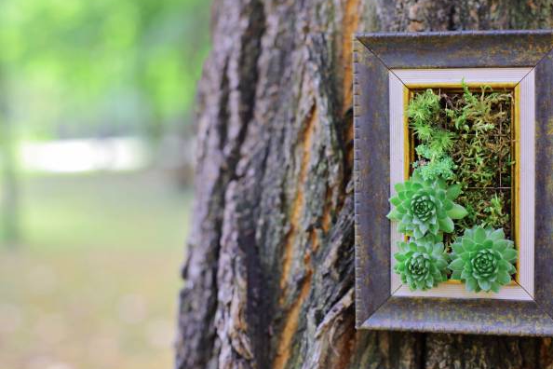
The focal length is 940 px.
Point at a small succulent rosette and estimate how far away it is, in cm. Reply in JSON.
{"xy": [425, 207], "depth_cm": 74.8}
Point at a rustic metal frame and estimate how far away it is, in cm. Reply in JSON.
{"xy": [546, 181], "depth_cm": 75.1}
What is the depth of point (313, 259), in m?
0.846
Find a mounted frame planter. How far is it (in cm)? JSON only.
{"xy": [505, 181], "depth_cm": 76.5}
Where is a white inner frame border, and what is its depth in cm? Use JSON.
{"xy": [525, 171], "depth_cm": 75.4}
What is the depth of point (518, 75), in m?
0.749
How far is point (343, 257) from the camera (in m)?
0.825
